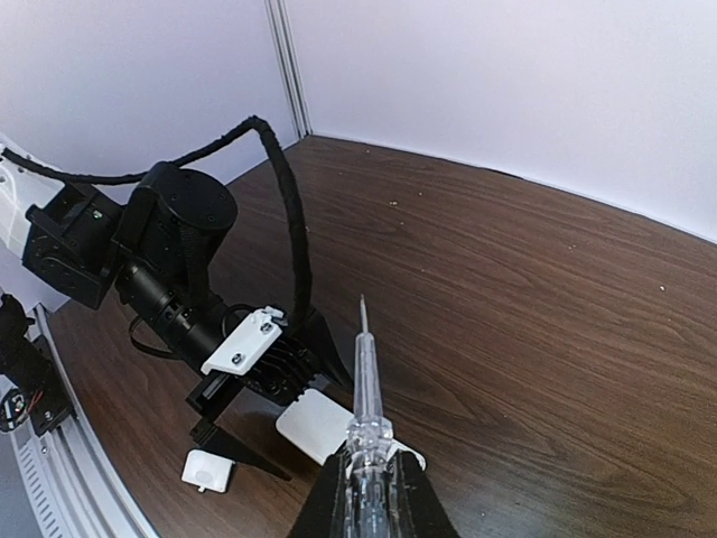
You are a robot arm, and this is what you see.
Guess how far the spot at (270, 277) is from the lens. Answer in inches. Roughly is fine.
20
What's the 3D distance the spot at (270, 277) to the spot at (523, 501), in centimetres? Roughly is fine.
40
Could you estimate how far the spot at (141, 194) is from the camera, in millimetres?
206
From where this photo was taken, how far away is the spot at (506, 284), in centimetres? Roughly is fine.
43
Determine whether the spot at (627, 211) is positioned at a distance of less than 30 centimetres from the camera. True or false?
False.
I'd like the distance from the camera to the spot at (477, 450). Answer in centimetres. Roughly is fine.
29
